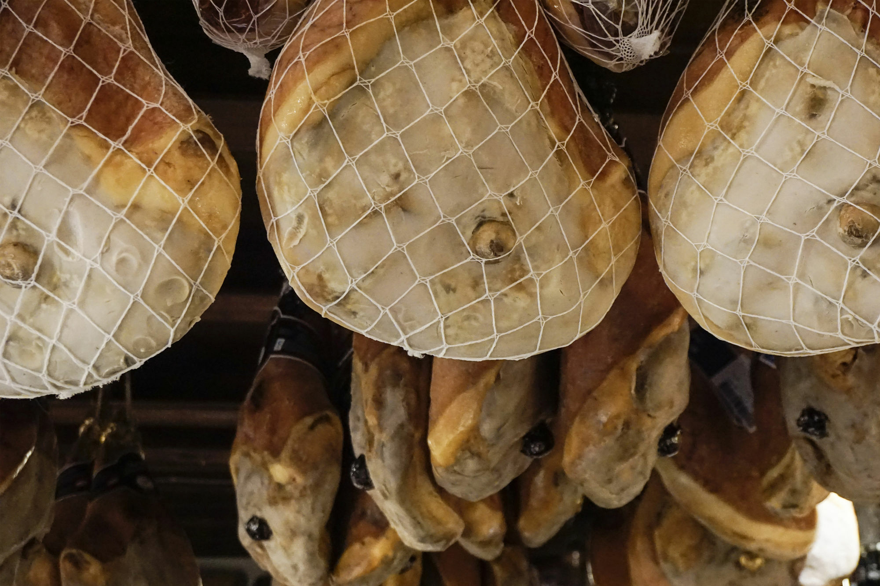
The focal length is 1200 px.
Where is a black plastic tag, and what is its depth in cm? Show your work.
Position in the image: (726, 376)
Endpoints: (698, 327), (756, 428)
Span in the image = √((756 − 698)² + (428 − 327)²) = 116 px
True span ≈ 14.0 cm
Distance from the camera = focal length × true span ÷ span in the image = 1200 × 14.0 ÷ 116 = 144.8 cm
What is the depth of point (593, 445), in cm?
120.0
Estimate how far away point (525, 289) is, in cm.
101.2
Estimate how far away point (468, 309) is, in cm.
101.2
